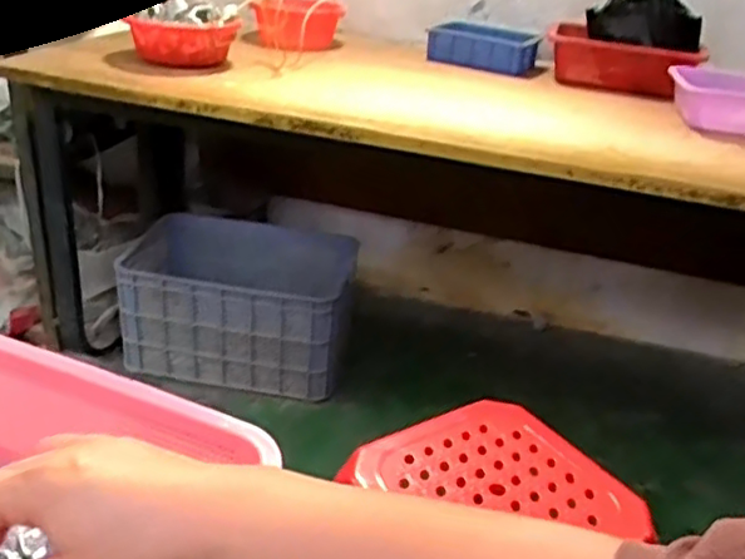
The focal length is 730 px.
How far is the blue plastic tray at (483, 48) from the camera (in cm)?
162.4
